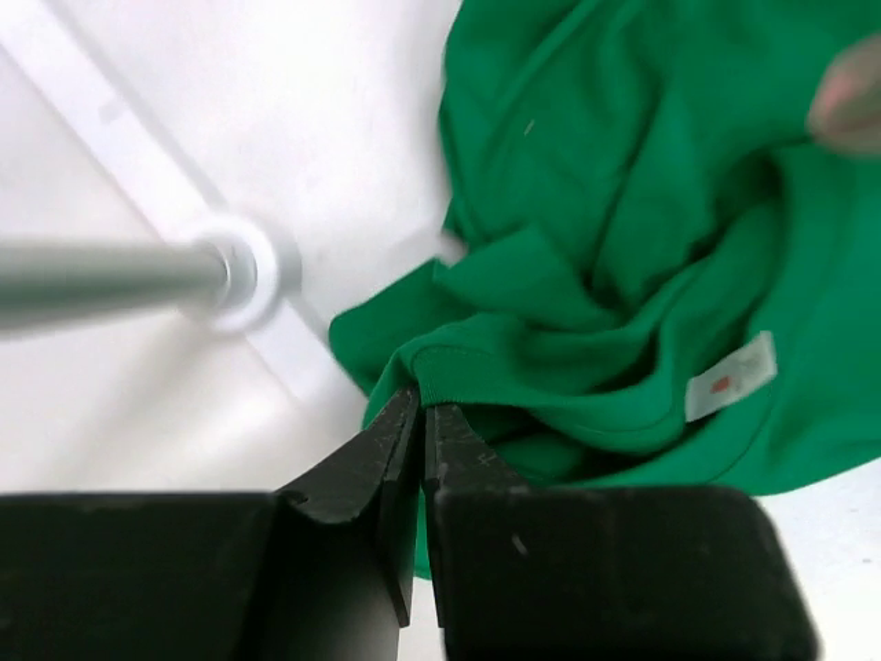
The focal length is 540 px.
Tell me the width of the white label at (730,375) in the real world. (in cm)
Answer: roughly 1.6 centimeters
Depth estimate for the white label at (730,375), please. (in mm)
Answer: roughly 204 millimeters
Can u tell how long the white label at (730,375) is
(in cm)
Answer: roughly 3.9 centimeters
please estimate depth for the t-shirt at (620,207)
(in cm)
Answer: roughly 20.6 centimeters
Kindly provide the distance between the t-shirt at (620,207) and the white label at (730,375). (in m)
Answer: roughly 0.076 meters
